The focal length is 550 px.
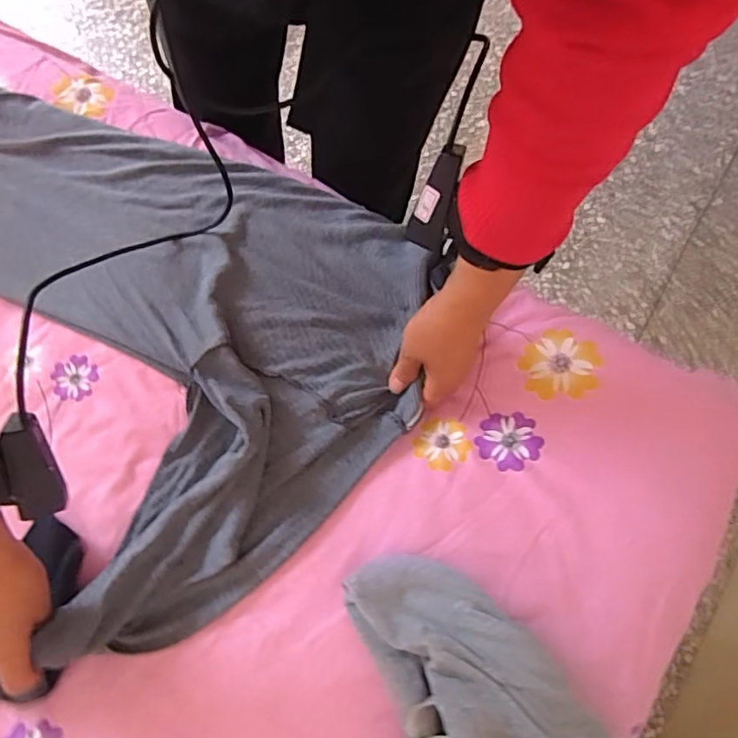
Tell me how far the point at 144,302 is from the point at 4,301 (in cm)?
15.1

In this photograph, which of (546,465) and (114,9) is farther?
(114,9)

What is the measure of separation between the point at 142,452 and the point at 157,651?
0.18m

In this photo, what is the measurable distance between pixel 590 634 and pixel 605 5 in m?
0.42

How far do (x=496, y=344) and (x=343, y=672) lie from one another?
1.079 feet

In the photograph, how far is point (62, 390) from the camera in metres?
0.52

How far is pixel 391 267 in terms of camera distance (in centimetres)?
56.5

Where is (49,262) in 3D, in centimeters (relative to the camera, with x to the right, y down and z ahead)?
(-33.2, -10.6, 56.0)

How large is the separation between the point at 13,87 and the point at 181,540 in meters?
0.55

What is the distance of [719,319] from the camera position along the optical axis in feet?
3.74

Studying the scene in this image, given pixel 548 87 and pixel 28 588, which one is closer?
pixel 548 87

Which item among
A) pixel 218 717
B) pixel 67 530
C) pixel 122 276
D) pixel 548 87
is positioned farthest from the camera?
pixel 122 276

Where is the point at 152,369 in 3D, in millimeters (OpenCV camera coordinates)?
(-214, 5, 527)

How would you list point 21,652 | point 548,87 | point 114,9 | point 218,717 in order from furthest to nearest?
1. point 114,9
2. point 218,717
3. point 21,652
4. point 548,87

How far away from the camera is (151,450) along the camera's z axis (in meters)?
0.51

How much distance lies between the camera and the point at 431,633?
0.42m

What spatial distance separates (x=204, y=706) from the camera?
42.8cm

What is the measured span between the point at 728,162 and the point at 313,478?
1191mm

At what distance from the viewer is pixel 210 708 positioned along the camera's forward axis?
1.404ft

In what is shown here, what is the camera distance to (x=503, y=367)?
539 millimetres

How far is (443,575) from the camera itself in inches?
17.43

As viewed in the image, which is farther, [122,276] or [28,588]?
[122,276]

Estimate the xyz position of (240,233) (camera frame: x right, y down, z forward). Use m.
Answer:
(-0.135, -0.132, 0.572)
